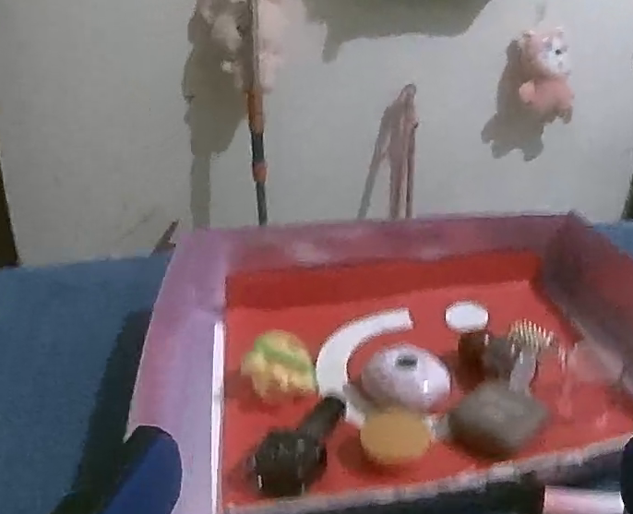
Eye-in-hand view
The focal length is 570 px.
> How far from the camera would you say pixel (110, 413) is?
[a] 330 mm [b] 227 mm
[a] 330 mm
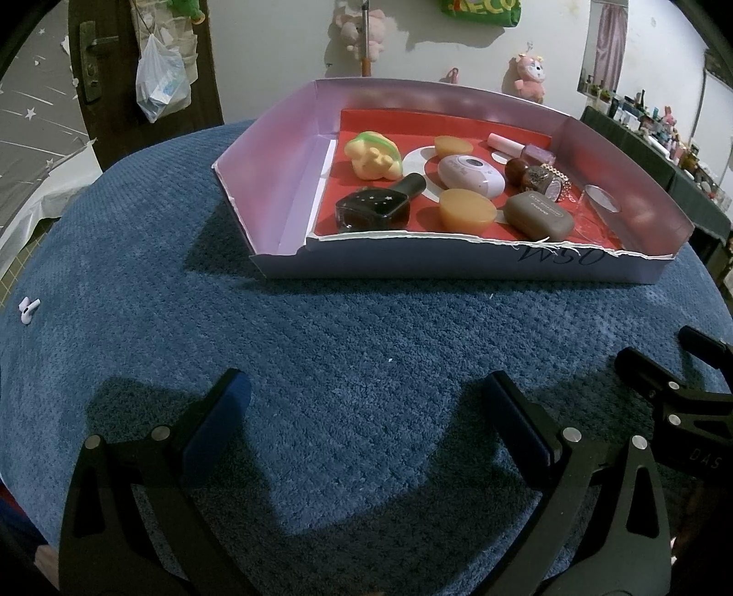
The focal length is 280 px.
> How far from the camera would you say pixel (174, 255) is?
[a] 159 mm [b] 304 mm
[a] 159 mm
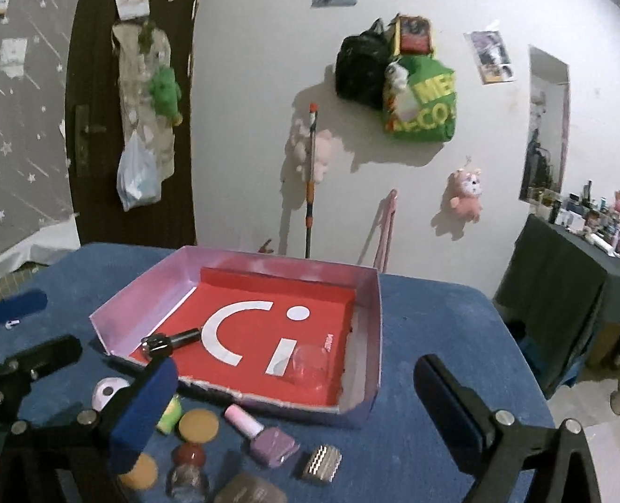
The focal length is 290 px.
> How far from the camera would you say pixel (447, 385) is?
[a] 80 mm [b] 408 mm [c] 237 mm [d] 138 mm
[a] 80 mm
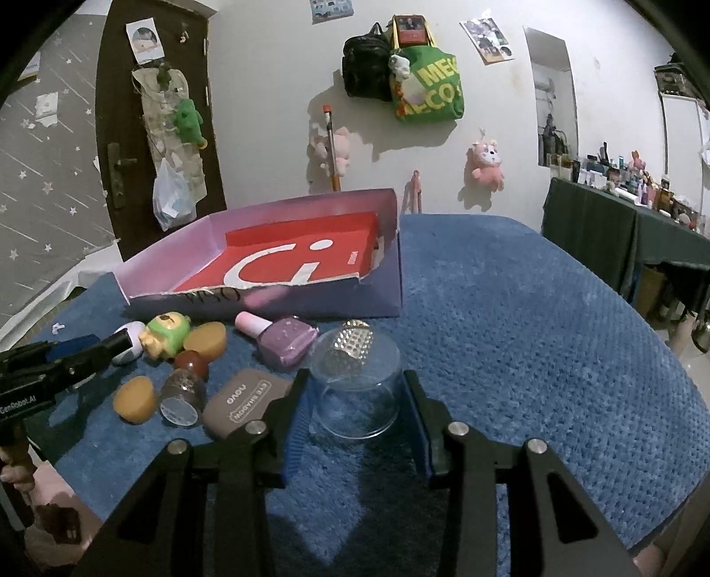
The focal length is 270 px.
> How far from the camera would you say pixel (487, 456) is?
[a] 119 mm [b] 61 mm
[b] 61 mm
